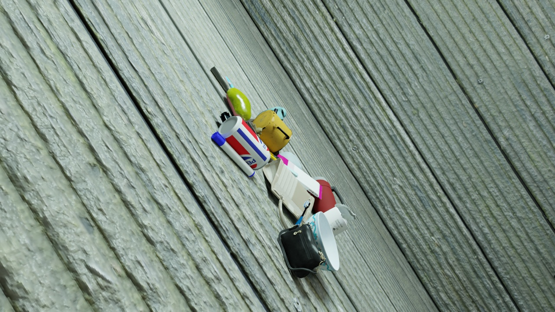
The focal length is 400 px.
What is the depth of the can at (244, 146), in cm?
95.7
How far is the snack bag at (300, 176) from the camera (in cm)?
128.8
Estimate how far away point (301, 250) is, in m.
0.851
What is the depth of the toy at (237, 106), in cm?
116.3
